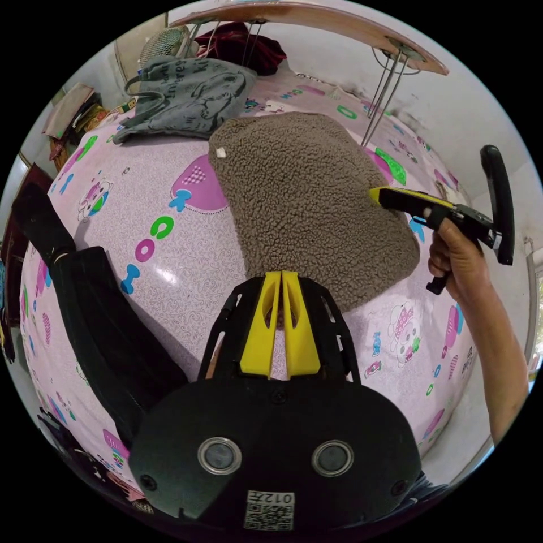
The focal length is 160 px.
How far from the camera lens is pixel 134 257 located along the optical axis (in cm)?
19.1

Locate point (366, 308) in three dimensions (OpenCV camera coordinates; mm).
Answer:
(160, 57, 241)

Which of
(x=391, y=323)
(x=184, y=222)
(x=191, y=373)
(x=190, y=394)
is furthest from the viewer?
(x=391, y=323)

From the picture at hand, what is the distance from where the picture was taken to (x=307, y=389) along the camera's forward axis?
4.8 cm

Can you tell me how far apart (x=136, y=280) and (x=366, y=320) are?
375 mm

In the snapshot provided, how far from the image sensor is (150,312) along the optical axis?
18.4 cm

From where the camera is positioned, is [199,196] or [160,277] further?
[199,196]

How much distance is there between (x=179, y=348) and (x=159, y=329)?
39 mm

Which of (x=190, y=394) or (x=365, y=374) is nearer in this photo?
(x=190, y=394)

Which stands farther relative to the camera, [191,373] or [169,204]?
[169,204]

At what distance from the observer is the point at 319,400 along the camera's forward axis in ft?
0.15

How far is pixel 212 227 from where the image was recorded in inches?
8.64

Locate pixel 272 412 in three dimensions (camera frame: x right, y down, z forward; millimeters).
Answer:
(0, 46, 42)

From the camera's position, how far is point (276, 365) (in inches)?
7.85

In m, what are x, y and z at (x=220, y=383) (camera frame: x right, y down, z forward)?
(-0.020, 0.041, 0.050)

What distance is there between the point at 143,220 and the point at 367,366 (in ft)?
1.51

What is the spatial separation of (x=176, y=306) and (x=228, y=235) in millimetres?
125

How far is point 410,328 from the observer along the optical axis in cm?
25.3

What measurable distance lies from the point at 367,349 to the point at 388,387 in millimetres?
128

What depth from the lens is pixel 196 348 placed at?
0.616 ft

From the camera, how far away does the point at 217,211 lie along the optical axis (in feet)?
0.73

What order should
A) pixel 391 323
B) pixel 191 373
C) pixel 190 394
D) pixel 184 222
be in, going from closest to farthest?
1. pixel 190 394
2. pixel 191 373
3. pixel 184 222
4. pixel 391 323

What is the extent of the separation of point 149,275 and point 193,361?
138 mm
